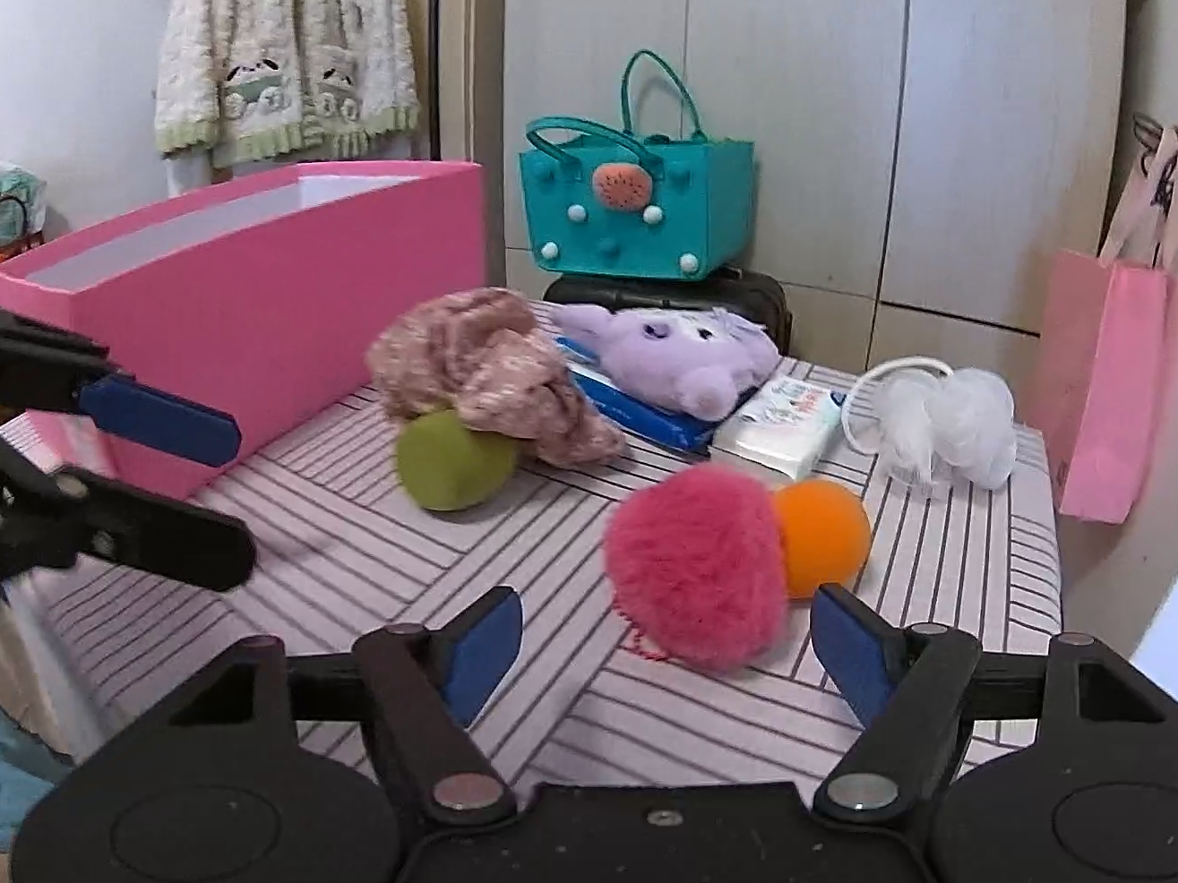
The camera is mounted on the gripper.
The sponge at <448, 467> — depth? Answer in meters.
0.246 m
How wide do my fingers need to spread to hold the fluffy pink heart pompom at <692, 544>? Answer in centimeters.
5.1 cm
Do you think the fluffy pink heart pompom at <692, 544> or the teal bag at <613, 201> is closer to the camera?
the fluffy pink heart pompom
